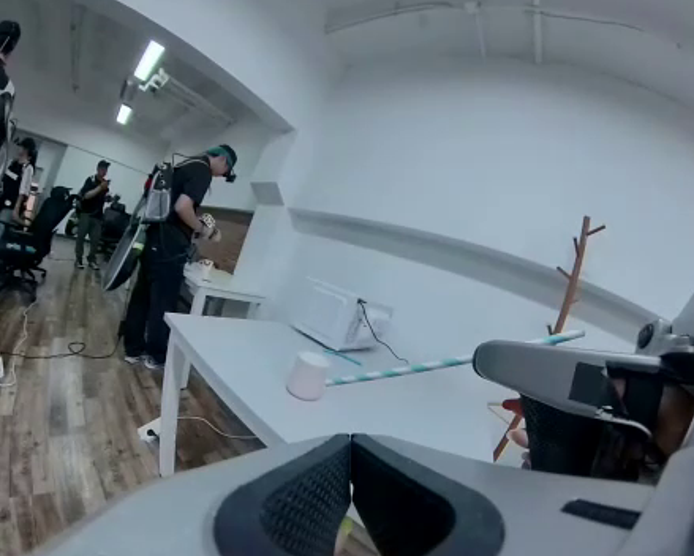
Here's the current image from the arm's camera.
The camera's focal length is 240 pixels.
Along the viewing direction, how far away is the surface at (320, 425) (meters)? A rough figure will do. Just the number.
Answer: 0.41
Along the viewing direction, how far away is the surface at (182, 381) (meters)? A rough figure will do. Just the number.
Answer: 1.31
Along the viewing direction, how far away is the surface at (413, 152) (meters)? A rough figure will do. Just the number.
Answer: 1.51
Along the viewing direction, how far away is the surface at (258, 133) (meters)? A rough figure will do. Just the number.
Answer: 2.76
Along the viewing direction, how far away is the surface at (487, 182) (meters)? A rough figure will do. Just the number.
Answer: 1.23
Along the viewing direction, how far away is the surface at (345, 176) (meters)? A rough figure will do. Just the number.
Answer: 1.74
